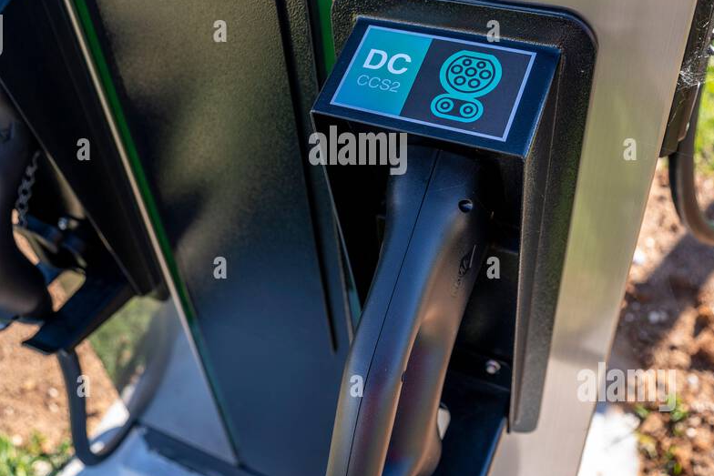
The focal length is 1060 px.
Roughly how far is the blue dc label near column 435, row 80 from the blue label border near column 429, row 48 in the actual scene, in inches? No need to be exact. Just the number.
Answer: 1
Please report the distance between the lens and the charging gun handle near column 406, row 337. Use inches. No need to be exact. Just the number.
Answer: 24
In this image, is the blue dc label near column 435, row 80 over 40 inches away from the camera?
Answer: no
